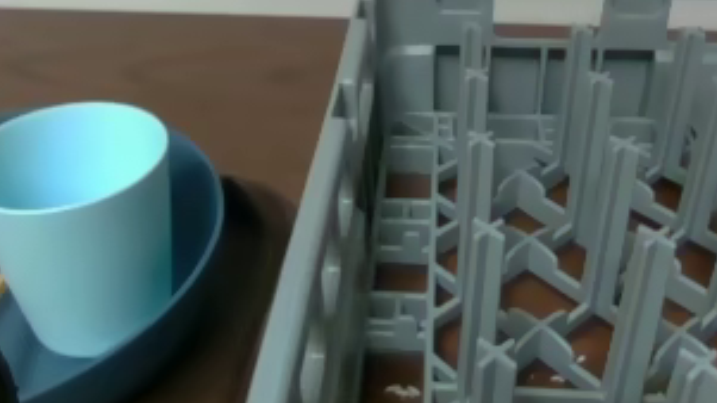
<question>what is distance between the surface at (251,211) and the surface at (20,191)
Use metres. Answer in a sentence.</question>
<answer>The surface at (20,191) lies at a distance from the surface at (251,211) of about 0.126 m.</answer>
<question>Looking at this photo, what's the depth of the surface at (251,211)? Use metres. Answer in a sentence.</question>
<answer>From the look of it, the surface at (251,211) is 0.407 m from the camera.</answer>
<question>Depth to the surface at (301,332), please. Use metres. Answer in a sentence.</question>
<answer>The camera's distance to the surface at (301,332) comes out to 0.165 m.</answer>
